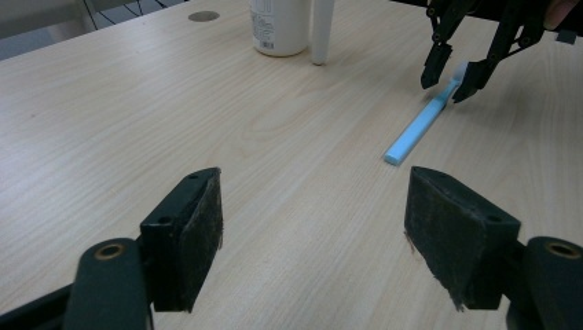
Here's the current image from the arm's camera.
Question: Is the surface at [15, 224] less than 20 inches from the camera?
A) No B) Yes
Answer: B

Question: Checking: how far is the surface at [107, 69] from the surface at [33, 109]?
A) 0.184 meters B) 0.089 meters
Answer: B

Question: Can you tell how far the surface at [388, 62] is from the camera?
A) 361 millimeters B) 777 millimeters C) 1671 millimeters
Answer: A

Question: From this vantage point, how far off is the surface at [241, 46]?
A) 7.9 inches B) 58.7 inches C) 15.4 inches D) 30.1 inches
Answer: C

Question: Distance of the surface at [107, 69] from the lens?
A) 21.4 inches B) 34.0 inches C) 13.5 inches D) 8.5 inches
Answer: C

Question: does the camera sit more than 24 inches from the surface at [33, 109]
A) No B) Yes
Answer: A

